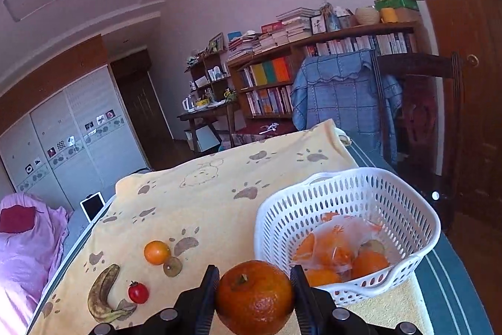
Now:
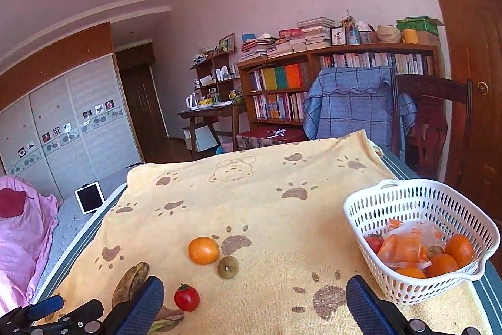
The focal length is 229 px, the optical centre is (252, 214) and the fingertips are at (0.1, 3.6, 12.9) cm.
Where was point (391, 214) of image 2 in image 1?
[326, 210]
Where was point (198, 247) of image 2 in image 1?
[151, 250]
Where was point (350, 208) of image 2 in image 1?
[272, 207]
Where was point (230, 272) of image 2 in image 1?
[172, 271]
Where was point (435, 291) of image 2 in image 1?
[349, 296]
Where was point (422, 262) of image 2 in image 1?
[341, 265]
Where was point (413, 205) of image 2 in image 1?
[349, 198]
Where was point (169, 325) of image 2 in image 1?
[124, 315]
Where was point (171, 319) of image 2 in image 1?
[126, 310]
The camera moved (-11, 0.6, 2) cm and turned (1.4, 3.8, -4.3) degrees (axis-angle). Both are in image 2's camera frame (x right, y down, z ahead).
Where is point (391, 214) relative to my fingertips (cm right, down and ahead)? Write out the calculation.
In image 1: (326, 210)
Lens distortion: too large to triangulate
Estimated depth ≈ 26.9 cm
Right of the camera ≈ 18.7 cm
Down from the camera ≈ 0.0 cm
Offset = (right, down, depth) - fingertips = (18.7, 0.0, 26.9) - (0.1, 3.6, 12.9) = (18.6, -3.6, 14.0) cm
If I closed now, would that point be between the fingertips? no
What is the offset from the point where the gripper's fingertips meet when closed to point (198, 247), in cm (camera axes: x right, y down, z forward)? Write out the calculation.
In image 1: (151, 250)
Lens distortion: too large to triangulate
Estimated depth ≈ 29.1 cm
Right of the camera = (x - centre x) × depth / focal length = (198 - 252) × 29.1 / 229 = -6.9 cm
Down from the camera = (y - centre y) × depth / focal length = (247 - 214) × 29.1 / 229 = 4.2 cm
Offset = (right, down, depth) - fingertips = (-6.9, 4.2, 29.1) - (0.1, 3.6, 12.9) = (-7.0, 0.6, 16.2) cm
If I closed now, would that point be between the fingertips? no
